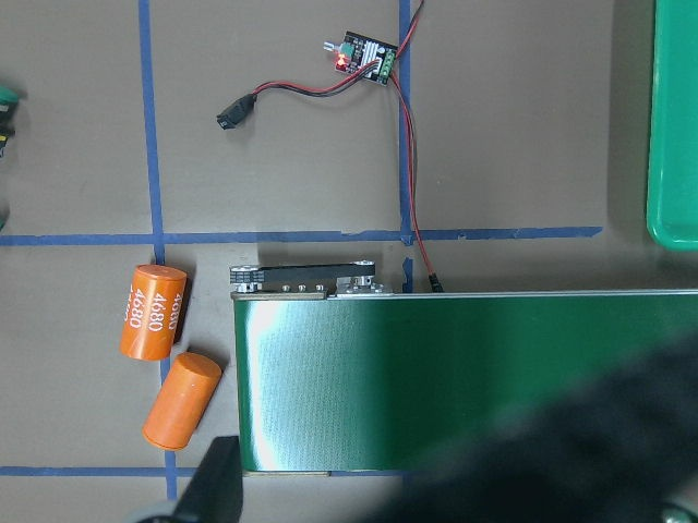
To line the gripper up with the green tray at [672, 185] in its own frame, it must move 9 cm up.
In the gripper's forward direction, the gap from the tips to the green tray at [672, 185] measures 33 cm.
In this image, the green tray at [672, 185] sits on the gripper's right.
